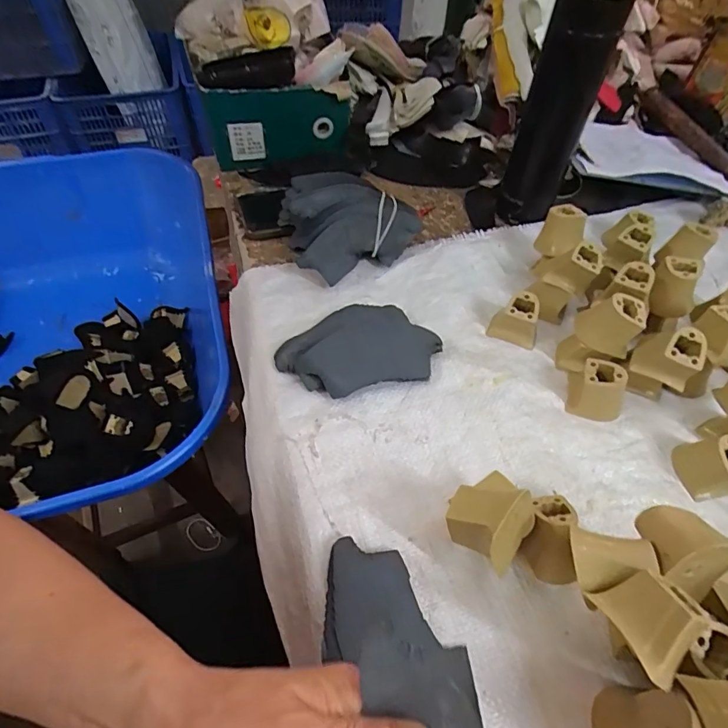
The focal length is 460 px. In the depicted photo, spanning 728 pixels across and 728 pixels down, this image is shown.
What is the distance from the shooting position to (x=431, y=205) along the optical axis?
0.579m

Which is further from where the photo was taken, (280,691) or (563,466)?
(563,466)

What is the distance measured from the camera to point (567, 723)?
259mm

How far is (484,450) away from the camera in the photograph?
1.194 ft

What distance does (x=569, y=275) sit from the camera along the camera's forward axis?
1.394ft

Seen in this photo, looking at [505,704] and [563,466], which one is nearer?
[505,704]

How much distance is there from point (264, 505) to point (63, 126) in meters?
1.684

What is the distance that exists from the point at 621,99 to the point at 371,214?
43.1 centimetres

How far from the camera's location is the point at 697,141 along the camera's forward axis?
1.999 ft

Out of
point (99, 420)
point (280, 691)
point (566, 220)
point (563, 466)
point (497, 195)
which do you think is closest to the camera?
point (280, 691)

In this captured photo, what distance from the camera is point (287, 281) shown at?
0.461 metres

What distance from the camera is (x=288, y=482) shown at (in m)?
0.345

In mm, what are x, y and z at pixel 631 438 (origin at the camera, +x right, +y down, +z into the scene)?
(218, 61, 375)

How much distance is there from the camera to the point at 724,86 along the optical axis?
60.0cm

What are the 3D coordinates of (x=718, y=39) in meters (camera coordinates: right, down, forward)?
(0.460, -0.421, 0.599)

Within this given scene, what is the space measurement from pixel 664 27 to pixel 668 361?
58.5 centimetres

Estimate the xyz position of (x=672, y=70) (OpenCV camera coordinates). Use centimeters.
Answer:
(45.0, -42.7, 67.2)

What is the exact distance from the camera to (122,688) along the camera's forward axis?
0.638ft

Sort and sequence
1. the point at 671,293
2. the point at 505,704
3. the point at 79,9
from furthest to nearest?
the point at 79,9, the point at 671,293, the point at 505,704

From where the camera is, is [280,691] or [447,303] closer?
[280,691]

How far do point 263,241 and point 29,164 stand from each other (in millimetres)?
486

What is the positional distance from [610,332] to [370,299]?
214mm

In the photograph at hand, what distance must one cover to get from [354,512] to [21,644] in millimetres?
190
